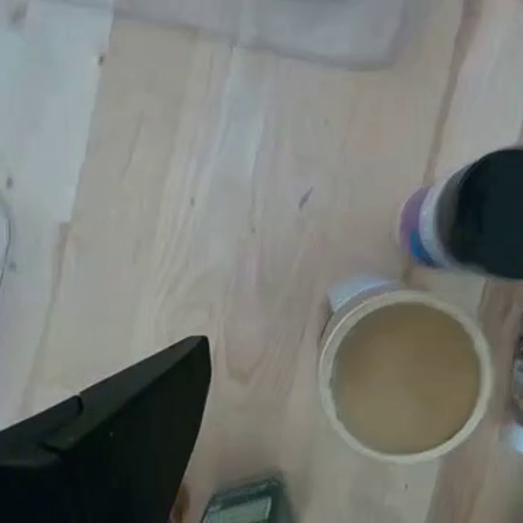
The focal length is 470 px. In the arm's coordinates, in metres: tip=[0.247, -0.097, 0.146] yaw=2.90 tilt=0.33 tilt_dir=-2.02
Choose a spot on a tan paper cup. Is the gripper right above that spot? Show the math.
Tan paper cup: pixel (403, 363)
Spot straight below the gripper: (345, 323)
Gap right in the picture ≈ 0.019 m
Gap up in the picture ≈ -0.014 m
Picture right, in the arm's axes = (cos(yaw), sin(yaw)) = (cos(2.90), sin(2.90)) = (-0.971, 0.239)
Picture up, in the arm's axes = (-sin(yaw), cos(yaw)) = (-0.239, -0.971)
Move = gap right × picture right + gap up × picture up = 0.019 × (-0.971, 0.239) + (-0.014) × (-0.239, -0.971) = (-0.015, 0.018) m
Goal = tip + move = (0.247, -0.097) + (-0.015, 0.018) = (0.232, -0.079) m
Distance to move = √((-0.015)² + 0.018²) = 0.023 m
Lined up (within 0.02 m)? 0.023 ≥ 0.02, so no
